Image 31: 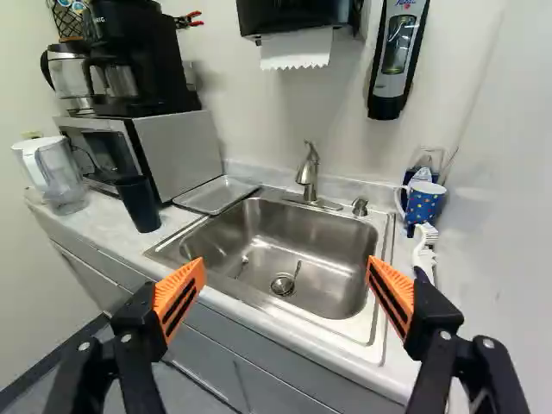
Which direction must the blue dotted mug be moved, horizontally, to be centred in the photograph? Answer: left
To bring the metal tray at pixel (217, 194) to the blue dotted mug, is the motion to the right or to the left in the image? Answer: right
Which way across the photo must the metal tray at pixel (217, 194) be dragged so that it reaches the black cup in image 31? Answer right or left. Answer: left
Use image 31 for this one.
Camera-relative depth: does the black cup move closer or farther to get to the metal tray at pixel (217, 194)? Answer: farther
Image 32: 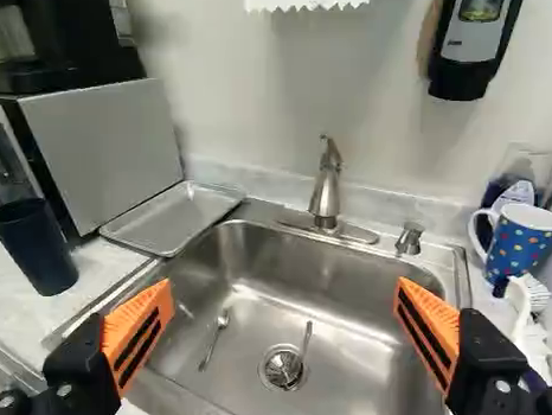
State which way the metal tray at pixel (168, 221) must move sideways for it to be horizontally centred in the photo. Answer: right
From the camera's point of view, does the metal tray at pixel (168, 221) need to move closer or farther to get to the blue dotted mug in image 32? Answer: closer
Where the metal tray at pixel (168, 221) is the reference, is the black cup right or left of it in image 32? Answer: left
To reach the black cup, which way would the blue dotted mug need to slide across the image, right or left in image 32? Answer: left
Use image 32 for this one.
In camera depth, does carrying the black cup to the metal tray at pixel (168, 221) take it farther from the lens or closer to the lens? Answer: farther
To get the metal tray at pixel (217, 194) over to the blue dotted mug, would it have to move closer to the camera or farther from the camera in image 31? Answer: closer
